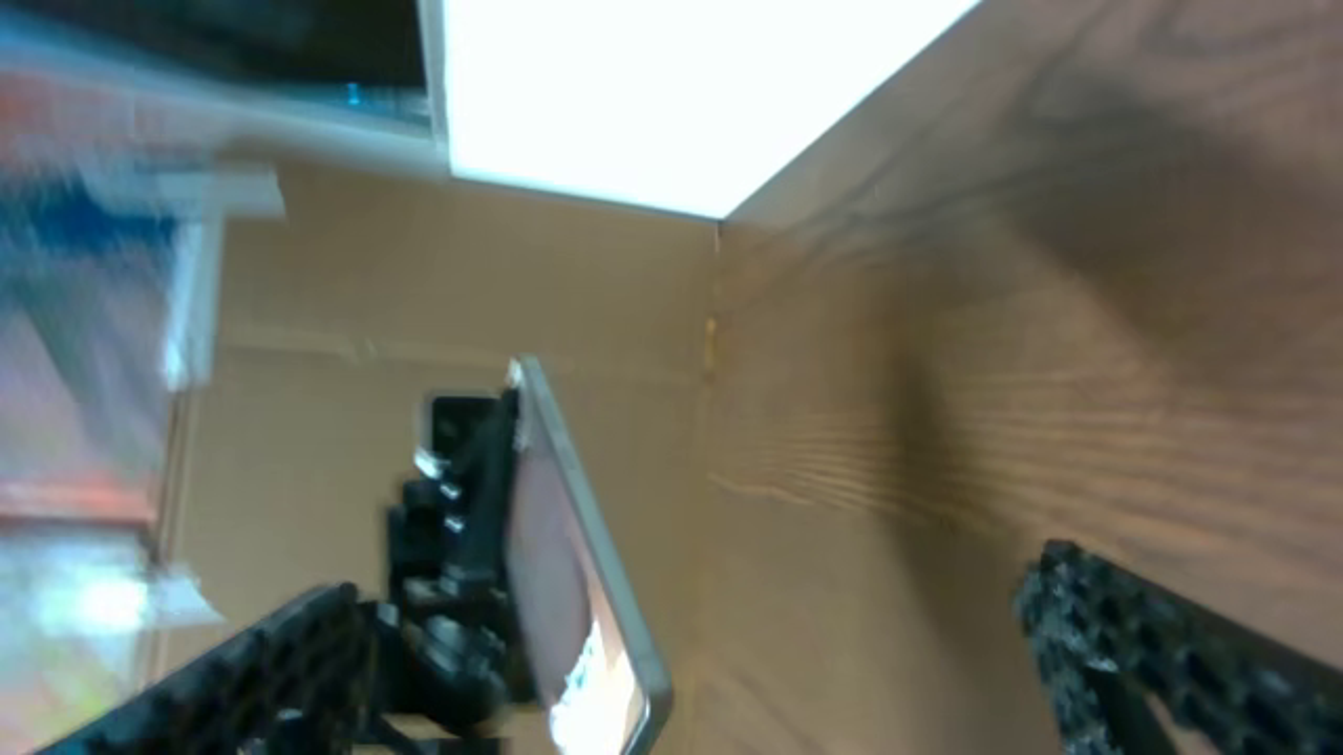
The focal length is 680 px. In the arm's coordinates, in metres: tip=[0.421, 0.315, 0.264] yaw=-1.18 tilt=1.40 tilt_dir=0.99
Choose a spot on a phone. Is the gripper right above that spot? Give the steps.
Phone: pixel (599, 670)
Where the gripper would land: right of the image
Offset right in the image ≈ -0.110 m
Offset up in the image ≈ 0.006 m
Image right, in the arm's axes = (cos(yaw), sin(yaw)) = (cos(-1.18), sin(-1.18)) = (0.381, -0.925)
Image up, in the arm's axes = (-sin(yaw), cos(yaw)) = (0.925, 0.381)
Move = offset right · image right + offset up · image up = -0.110 · (0.381, -0.925) + 0.006 · (0.925, 0.381) = (-0.036, 0.104) m
Goal = tip + move = (0.421, 0.315) + (-0.036, 0.104) = (0.385, 0.419) m
Length of the move = √((-0.036)² + 0.104²) = 0.110 m
Lined up (within 0.02 m)? 0.110 ≥ 0.02, so no
